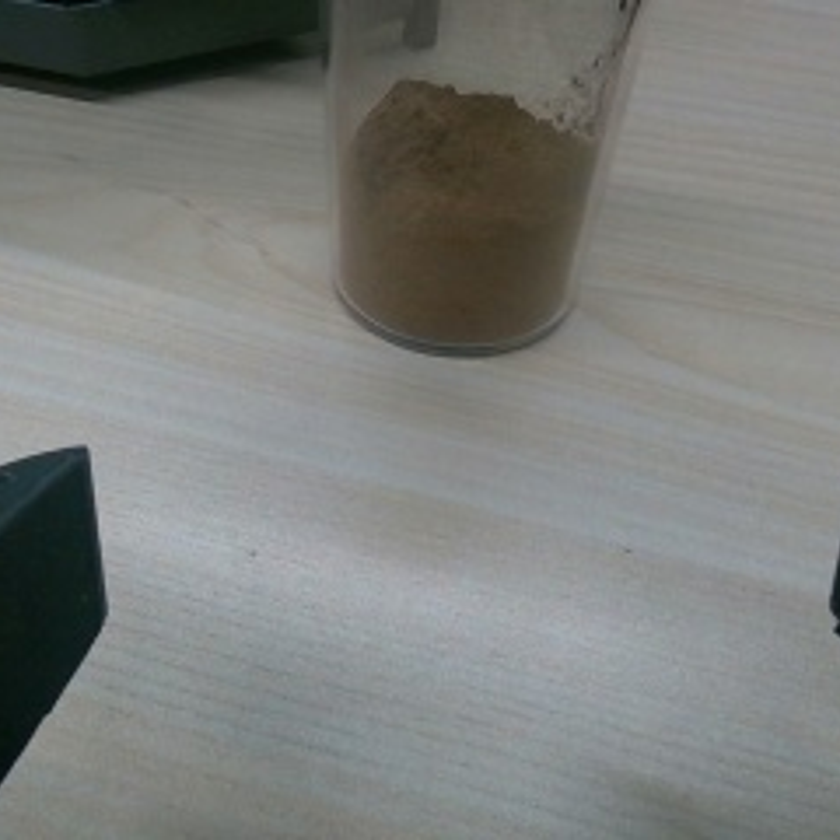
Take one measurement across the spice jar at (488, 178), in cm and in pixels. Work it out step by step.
True size ≈ 5.4 cm
Opposite edges: (334, 178), (596, 178)
Size in the image = 596 - 334 = 262 px
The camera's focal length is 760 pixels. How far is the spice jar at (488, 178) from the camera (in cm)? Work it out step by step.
Distance from the camera = focal length · true size / size in the image = 760 · 5.4 / 262 = 15.7 cm
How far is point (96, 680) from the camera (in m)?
0.12
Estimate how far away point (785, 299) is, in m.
0.19
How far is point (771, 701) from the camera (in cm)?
12.1
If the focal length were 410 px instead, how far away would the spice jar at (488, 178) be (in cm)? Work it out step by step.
Distance from the camera = focal length · true size / size in the image = 410 · 5.4 / 262 = 8.5 cm
